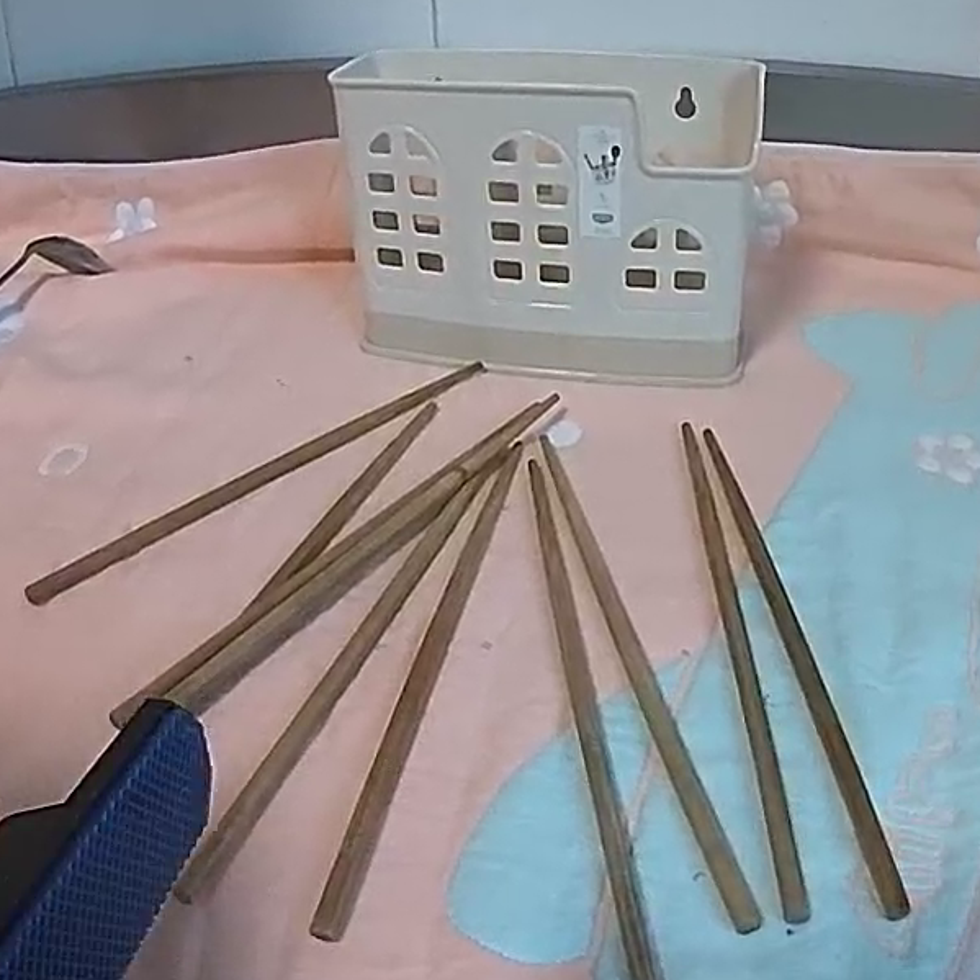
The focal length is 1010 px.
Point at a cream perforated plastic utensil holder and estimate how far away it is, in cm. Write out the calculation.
Location: (542, 210)
Edge pixels: (351, 204), (750, 223)
Span in pixels = √((750 - 351)² + (223 - 204)²) = 399 px
Real span ≈ 18.7 cm
Distance from the camera = focal length · real span / span in pixels = 1010 · 18.7 / 399 = 47.3 cm
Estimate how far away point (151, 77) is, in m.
0.585
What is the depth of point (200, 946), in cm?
23.4
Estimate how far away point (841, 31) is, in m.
0.542
